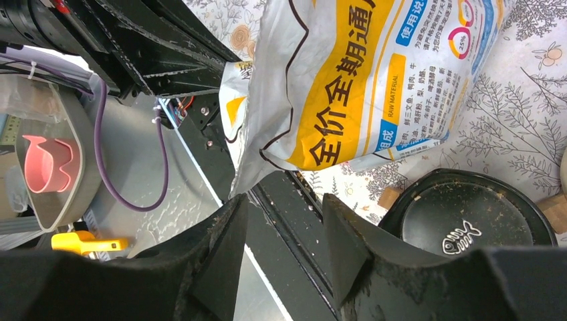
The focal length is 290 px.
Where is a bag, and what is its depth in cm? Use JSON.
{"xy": [369, 63], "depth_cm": 14.8}
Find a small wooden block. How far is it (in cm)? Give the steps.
Pixel: (392, 192)
Endpoints: (382, 206), (395, 187)
Size in pixels = √((395 - 382)² + (206 - 187)²) = 23 px
Real size ≈ 2.3 cm
Distance = focal length · real size / size in pixels = 290 · 2.3 / 23 = 29.0 cm
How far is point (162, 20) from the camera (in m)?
0.19
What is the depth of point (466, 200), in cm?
27.0
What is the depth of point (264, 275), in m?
0.41
